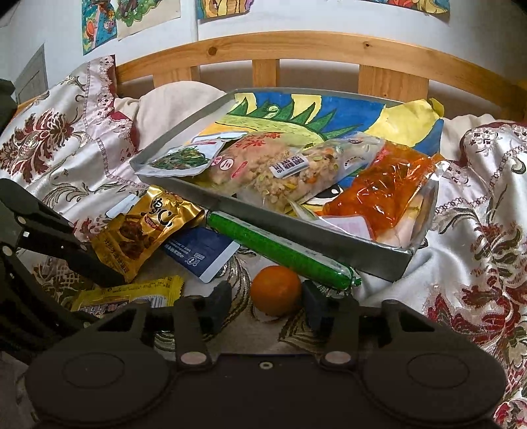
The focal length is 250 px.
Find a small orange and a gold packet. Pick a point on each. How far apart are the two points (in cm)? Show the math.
Small orange: at (277, 286), depth ≈ 14.1 cm
Gold packet: at (99, 301), depth ≈ 15.1 cm
Gap in the image plane ≈ 13.5 cm
Depth gap = 15.1 - 14.1 = 1.0 cm
Straight-line distance = √(gap in the image plane² + depth gap²) = √(13.5² + 1.0²) = 13.5 cm
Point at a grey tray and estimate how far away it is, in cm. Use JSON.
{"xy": [383, 261], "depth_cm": 13.7}
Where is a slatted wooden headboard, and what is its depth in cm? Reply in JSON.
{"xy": [396, 70], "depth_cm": 28.2}
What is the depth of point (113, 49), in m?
0.483
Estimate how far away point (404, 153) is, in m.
0.173
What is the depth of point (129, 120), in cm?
36.1
